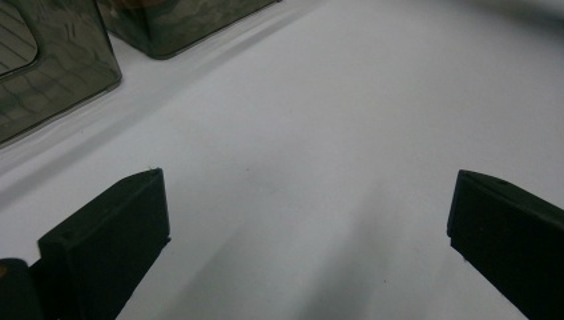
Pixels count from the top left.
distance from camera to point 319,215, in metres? 0.139 metres
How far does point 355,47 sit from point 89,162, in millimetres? 206 millimetres
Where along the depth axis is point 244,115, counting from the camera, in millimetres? 173 millimetres
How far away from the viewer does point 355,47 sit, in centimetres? 23.8 centimetres
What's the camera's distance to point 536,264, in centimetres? 6.2 centimetres
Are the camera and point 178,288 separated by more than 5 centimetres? yes
